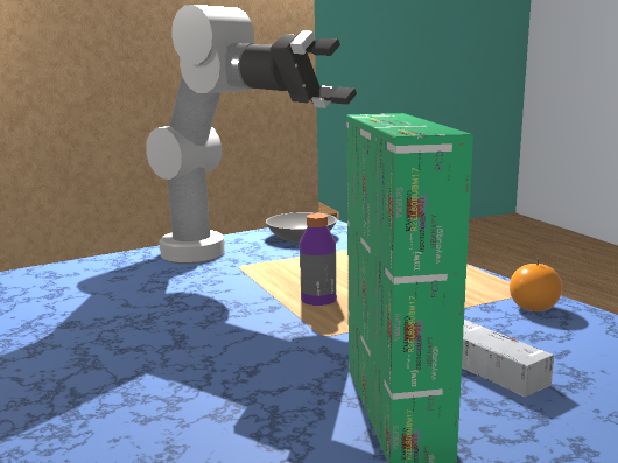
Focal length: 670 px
Q1. Determine the distance from the bottle seen at column 317, row 262 to the box seen at column 408, row 280. Measure in cm. Digits only.
A1. 42.6

Q2. What's the spatial distance between the surface at column 473, row 285 and the surface at column 169, row 158 in cm? Digits only.
A2. 54.3

Q3. Depth to the box seen at column 408, row 280, please. Measure in cm. Digits only.
A3. 52.5

Q4. How distant is the surface at column 400, row 231 from the surface at column 171, row 252 in cm? Digits only.
A4. 73.4

Q5. Which one is deeper in the image, the surface at column 169, row 158 or the bottle seen at column 317, row 262?
A5. surface at column 169, row 158

